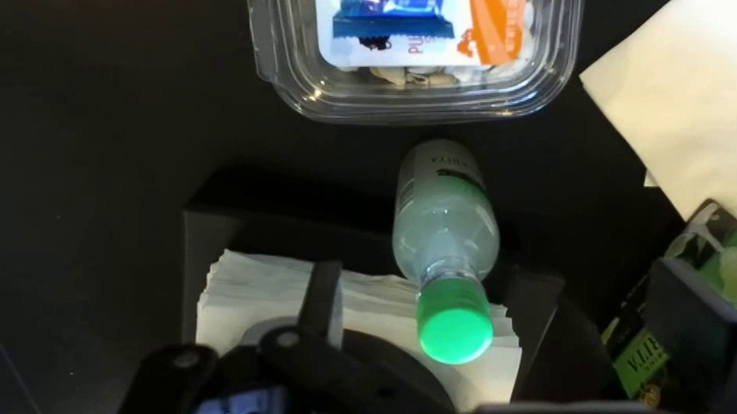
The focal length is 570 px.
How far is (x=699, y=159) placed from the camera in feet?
1.05

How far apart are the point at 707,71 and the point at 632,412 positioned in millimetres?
272

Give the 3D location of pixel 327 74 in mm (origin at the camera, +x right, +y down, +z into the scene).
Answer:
(-18, -61, 262)

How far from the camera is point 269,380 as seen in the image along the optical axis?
0.366ft

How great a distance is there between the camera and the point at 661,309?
150 mm

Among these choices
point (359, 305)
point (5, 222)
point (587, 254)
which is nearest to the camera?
point (359, 305)

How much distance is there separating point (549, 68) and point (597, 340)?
21.0cm

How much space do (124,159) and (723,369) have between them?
1.087 ft

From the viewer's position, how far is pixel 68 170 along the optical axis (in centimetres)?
36.1

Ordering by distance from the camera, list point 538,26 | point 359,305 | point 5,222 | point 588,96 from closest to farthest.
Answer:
point 538,26 → point 359,305 → point 588,96 → point 5,222

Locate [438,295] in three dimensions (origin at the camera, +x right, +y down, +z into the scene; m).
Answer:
(0.023, 0.030, 0.190)

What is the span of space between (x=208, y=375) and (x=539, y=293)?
0.827 ft

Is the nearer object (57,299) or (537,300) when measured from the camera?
(537,300)

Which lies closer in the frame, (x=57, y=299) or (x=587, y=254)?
(x=587, y=254)

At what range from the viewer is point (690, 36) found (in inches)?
11.65

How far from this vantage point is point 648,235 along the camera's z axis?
1.134 ft

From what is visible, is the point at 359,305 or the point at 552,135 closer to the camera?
the point at 359,305

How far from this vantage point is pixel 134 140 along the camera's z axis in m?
0.35

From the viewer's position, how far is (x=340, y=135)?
0.34m

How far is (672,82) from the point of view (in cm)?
30.6

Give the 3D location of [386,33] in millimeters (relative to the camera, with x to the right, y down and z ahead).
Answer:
(7, -69, 228)

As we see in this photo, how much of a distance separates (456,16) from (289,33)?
0.07 metres

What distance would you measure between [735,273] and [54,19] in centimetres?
38.7
